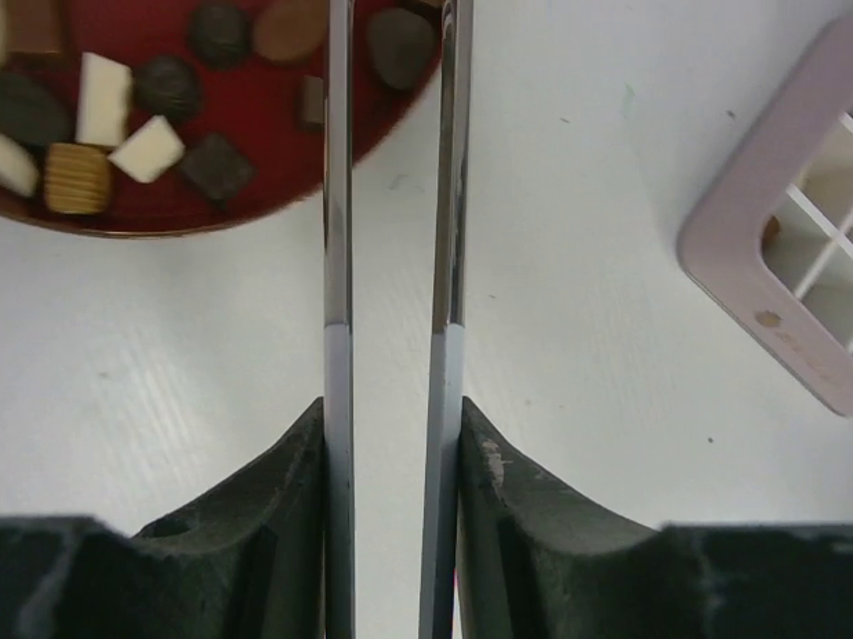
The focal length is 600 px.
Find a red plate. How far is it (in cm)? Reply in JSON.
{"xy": [130, 31], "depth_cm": 26.0}
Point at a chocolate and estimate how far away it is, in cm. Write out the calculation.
Location: (166, 83)
Edges: (134, 89), (200, 89)
Span in the image = 200 - 134 = 66 px
True span ≈ 2.7 cm
Distance = focal length * true span / span in the image = 600 * 2.7 / 66 = 24.5 cm
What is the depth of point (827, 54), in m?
0.321
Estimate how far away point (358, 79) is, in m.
0.280
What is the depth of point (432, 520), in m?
0.113
